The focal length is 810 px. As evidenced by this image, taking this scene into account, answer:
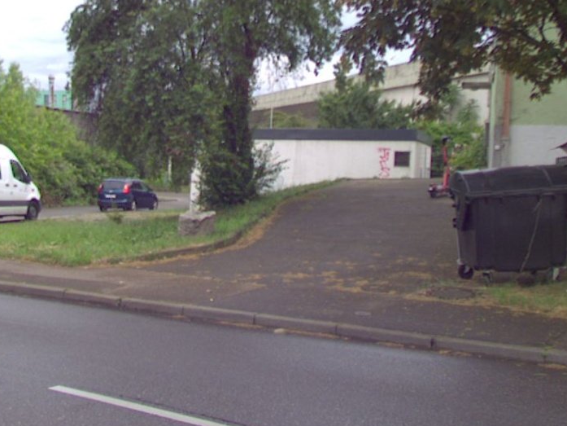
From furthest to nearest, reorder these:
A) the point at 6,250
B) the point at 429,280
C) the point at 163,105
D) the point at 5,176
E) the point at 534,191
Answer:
the point at 5,176, the point at 163,105, the point at 6,250, the point at 429,280, the point at 534,191

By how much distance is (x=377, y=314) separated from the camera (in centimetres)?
919

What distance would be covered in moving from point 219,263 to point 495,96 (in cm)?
787

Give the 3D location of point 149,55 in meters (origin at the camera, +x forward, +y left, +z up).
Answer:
(15.89, 2.68, 3.05)

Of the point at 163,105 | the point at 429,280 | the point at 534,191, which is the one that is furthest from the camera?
the point at 163,105

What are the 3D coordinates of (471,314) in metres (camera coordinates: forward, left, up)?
(9.14, -1.96, -1.05)

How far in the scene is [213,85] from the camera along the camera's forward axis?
16459 millimetres

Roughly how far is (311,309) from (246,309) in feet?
2.40

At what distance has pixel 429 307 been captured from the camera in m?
9.48

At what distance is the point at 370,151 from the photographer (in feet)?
109

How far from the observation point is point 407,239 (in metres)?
14.0

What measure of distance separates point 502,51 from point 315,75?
26.7 ft

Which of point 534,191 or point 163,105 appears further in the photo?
point 163,105

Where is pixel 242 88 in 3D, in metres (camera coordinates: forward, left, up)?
(18.56, 0.95, 2.77)

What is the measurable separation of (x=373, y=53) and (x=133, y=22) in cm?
1022

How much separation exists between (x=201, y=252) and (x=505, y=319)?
5.77 meters

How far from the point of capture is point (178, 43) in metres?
16.3

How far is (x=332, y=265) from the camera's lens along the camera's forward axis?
484 inches

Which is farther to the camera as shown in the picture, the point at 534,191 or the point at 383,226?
the point at 383,226

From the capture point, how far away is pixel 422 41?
33.5 ft

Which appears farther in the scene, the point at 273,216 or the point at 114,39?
the point at 114,39

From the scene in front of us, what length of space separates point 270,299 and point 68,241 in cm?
594

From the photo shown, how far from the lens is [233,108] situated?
725 inches
